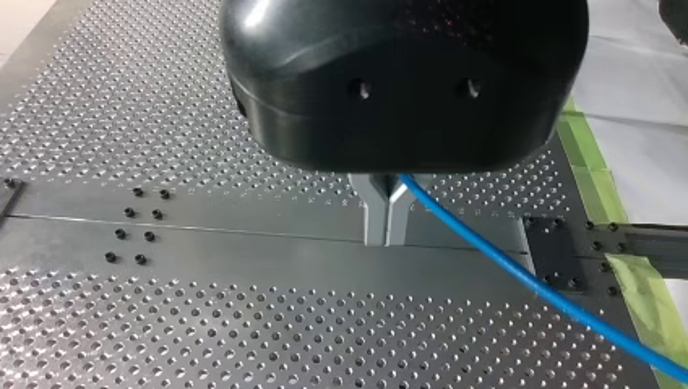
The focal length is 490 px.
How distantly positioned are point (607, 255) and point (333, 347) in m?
0.33

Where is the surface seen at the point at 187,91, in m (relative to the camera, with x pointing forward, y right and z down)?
(0.691, -0.227, -0.166)

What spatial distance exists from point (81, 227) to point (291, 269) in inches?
9.05

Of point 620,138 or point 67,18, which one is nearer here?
point 620,138

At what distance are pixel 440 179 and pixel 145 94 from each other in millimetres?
418

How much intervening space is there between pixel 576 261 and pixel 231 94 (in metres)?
0.49

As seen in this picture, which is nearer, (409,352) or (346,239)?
(409,352)

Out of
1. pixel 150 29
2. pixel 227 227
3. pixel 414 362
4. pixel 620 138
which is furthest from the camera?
pixel 150 29

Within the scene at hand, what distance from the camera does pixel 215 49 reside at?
0.76m

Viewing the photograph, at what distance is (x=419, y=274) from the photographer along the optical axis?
52.4cm

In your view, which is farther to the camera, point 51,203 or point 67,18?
point 67,18

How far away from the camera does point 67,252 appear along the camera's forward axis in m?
0.51

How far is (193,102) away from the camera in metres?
0.68

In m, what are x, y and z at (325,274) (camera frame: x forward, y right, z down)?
(0.515, -0.025, 0.068)

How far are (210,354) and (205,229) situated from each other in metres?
0.14

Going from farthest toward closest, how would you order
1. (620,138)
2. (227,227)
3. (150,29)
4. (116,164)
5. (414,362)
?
(150,29), (620,138), (116,164), (227,227), (414,362)

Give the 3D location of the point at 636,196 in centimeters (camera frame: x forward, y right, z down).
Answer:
(62.7, 36.4, -1.6)

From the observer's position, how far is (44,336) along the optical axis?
0.45 m

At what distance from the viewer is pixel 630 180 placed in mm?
646

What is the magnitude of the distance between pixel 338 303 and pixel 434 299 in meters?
0.10

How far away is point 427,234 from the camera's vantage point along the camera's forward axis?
1.841 feet

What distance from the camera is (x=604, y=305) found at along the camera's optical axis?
0.52m

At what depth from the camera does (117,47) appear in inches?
29.28
